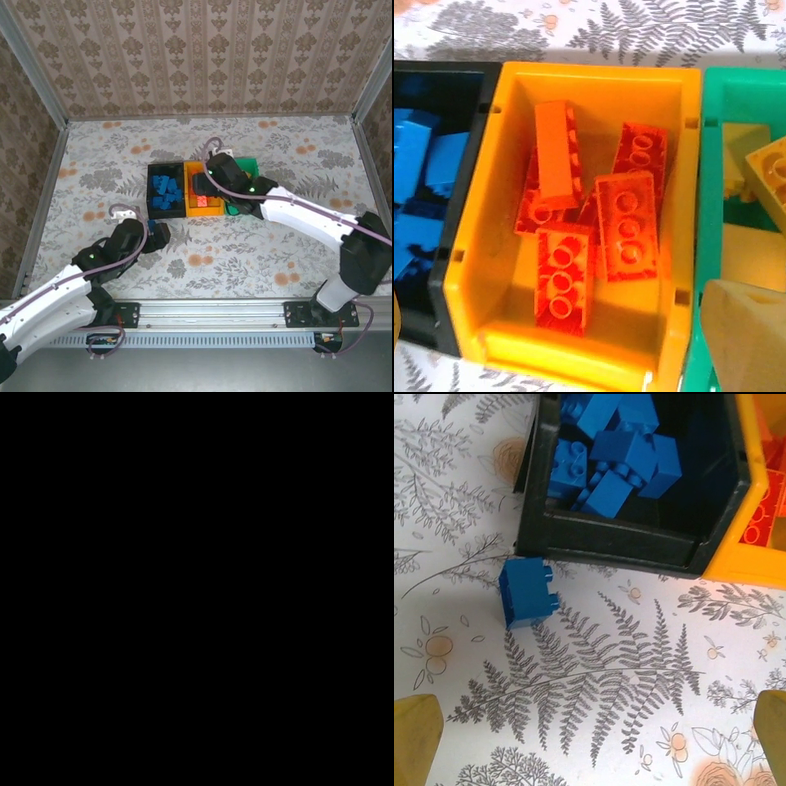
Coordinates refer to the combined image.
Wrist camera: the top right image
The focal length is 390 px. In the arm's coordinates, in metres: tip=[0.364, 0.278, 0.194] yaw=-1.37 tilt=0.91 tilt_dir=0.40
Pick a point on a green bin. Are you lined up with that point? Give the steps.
Green bin: pixel (706, 173)
Spot straight below the gripper: (617, 322)
Offset right in the image ≈ 0.058 m
Offset up in the image ≈ 0.065 m
Image right, in the arm's axes = (cos(yaw), sin(yaw)) = (cos(-1.37), sin(-1.37)) = (0.199, -0.980)
Image up, in the arm's axes = (-sin(yaw), cos(yaw)) = (0.980, 0.199)
Move = offset right × image right + offset up × image up = 0.058 × (0.199, -0.980) + 0.065 × (0.980, 0.199) = (0.075, -0.044) m
Goal = tip + move = (0.364, 0.278) + (0.075, -0.044) = (0.439, 0.234) m
Distance to move = √(0.075² + (-0.044)²) = 0.087 m
Lined up (within 0.02 m)? 0.087 ≥ 0.02, so no
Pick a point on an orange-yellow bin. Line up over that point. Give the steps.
Orange-yellow bin: pixel (592, 72)
Spot straight below the gripper: (617, 322)
Offset right in the image ≈ 0.006 m, ignoring height (the point only appears left of the landing spot because of the viewpoint)
Offset up in the image ≈ 0.135 m
Image right, in the arm's axes = (cos(yaw), sin(yaw)) = (cos(-1.37), sin(-1.37)) = (0.199, -0.980)
Image up, in the arm's axes = (-sin(yaw), cos(yaw)) = (0.980, 0.199)
Move = offset right × image right + offset up × image up = 0.006 × (0.199, -0.980) + 0.135 × (0.980, 0.199) = (0.133, 0.021) m
Goal = tip + move = (0.364, 0.278) + (0.133, 0.021) = (0.497, 0.299) m
Distance to move = √(0.133² + 0.021²) = 0.135 m
Lined up before the move (within 0.02 m)? 0.135 ≥ 0.02, so no
